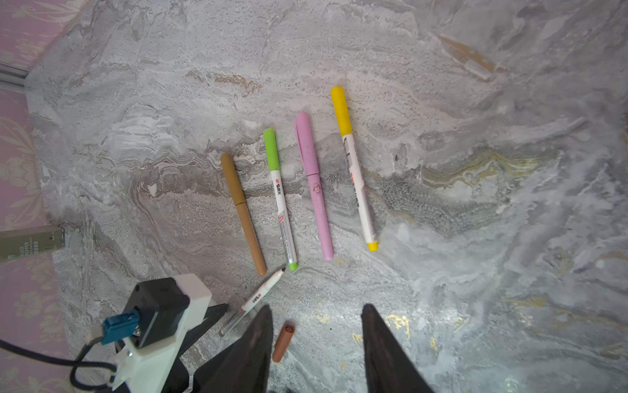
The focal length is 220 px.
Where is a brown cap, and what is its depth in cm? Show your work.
Pixel: (283, 343)
Edges: (273, 361), (291, 324)
Apparent span = √((291 - 273)² + (361 - 324)²) = 41 px
True span ≈ 4.4 cm
Distance from the camera = focal length · true span / apparent span = 220 · 4.4 / 41 = 23.6 cm
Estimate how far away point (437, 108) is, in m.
0.18
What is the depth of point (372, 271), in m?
0.21
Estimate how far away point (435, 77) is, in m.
0.18
